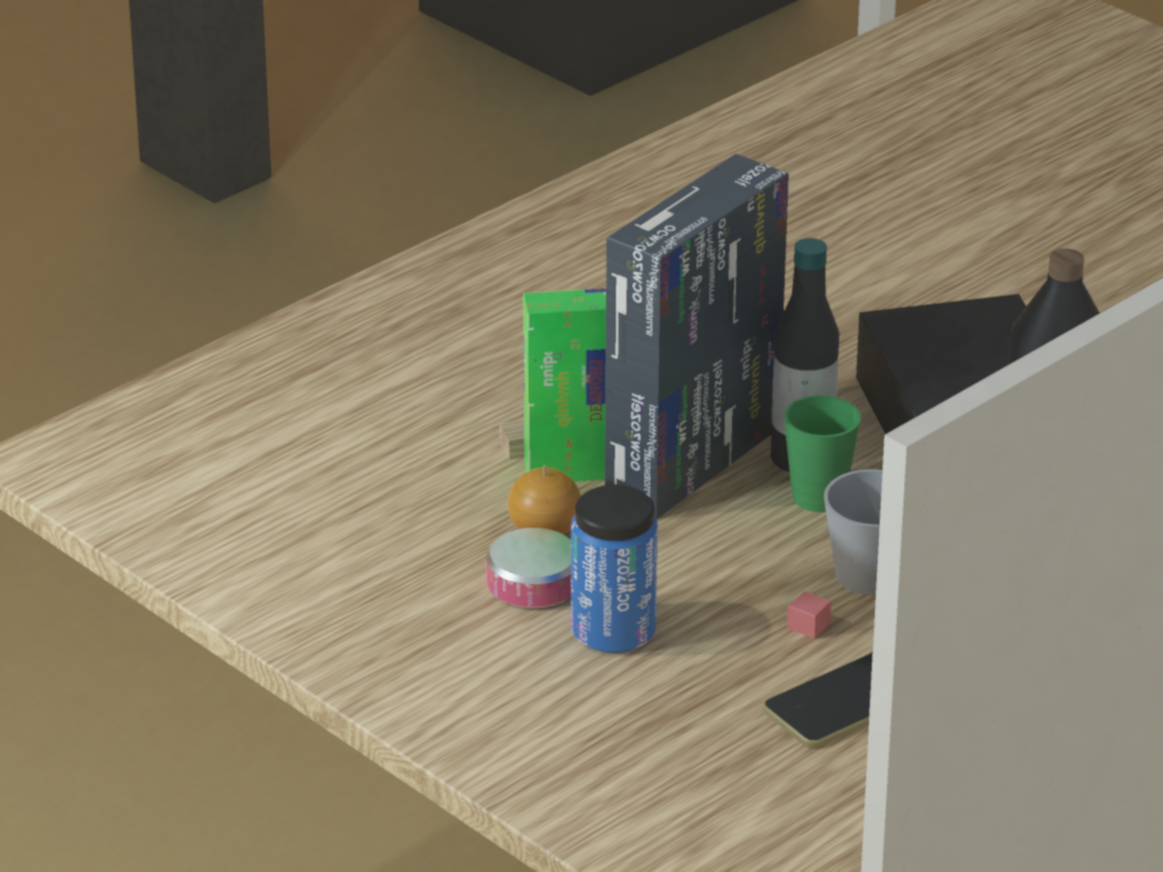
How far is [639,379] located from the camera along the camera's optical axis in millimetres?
3545

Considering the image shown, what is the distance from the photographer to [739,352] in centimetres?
363.0

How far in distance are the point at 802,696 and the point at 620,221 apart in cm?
83.8

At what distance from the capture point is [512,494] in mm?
3568

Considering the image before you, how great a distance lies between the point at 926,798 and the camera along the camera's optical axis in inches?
113.21

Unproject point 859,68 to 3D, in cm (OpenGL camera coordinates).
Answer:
(30.9, 40.9, -435.2)

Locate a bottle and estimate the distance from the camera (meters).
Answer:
[803,343], 3.602 meters

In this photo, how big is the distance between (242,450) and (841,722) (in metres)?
0.69

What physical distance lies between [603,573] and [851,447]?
324 millimetres

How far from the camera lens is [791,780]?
329.4 centimetres

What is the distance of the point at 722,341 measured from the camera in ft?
11.80

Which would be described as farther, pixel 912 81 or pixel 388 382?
pixel 912 81

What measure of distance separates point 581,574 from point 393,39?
8.591 feet

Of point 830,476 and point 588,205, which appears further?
point 588,205

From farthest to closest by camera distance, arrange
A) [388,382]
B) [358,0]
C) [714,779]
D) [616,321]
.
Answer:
[358,0] > [388,382] > [616,321] > [714,779]

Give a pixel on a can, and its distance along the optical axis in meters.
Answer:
(530, 568), 3.490 meters

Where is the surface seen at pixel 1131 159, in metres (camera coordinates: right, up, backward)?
(0.588, 0.296, -4.182)

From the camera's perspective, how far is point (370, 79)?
5799 millimetres

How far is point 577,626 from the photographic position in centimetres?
344.3
